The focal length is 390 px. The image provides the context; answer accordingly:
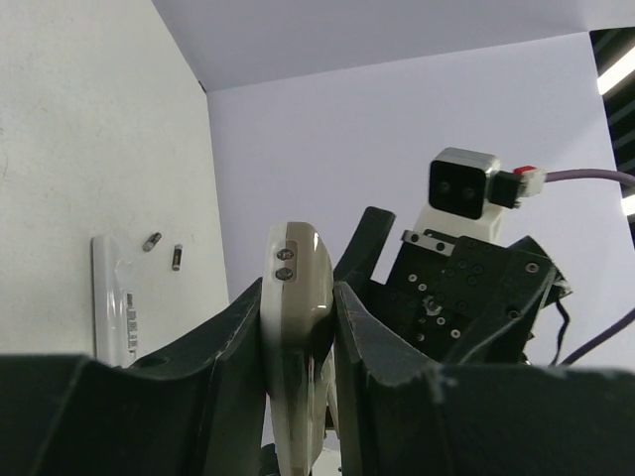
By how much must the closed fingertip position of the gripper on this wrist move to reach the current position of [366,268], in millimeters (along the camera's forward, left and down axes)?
(113, -39, 0)

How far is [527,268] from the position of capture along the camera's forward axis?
0.734 feet

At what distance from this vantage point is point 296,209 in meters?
0.87

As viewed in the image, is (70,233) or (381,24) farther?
(381,24)

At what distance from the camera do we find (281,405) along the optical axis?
0.13 metres

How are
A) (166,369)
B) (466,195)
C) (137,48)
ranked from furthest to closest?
(137,48) > (466,195) > (166,369)

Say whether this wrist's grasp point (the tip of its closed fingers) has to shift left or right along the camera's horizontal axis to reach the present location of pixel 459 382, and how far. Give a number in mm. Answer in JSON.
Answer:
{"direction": "right", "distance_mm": 17}

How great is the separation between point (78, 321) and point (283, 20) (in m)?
0.67

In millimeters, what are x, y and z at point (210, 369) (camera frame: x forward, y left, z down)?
(68, 18, 22)

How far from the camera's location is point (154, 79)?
1.934ft

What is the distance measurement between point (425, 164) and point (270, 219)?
0.37m

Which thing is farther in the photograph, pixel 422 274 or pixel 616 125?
pixel 616 125

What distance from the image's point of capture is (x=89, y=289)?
346 mm

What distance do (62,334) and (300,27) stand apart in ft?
2.33

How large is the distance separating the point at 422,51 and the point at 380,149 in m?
0.25

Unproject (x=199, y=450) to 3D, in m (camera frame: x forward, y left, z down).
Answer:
(0.063, 0.019, 0.034)

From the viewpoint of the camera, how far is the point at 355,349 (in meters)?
0.08

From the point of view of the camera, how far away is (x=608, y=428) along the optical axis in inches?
1.16

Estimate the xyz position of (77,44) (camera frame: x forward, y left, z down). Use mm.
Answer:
(392, 242, -202)

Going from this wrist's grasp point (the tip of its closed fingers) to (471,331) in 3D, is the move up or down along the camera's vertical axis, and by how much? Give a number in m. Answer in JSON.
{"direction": "down", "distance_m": 0.030}

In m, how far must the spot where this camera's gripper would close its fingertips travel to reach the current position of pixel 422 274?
0.14

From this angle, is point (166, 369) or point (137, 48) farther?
point (137, 48)

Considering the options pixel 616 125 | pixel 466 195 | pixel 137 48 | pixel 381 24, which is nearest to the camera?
pixel 466 195

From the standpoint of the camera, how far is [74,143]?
0.36m

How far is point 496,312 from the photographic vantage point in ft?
0.69

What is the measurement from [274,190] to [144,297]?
19.22 inches

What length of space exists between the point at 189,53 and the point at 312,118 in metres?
0.30
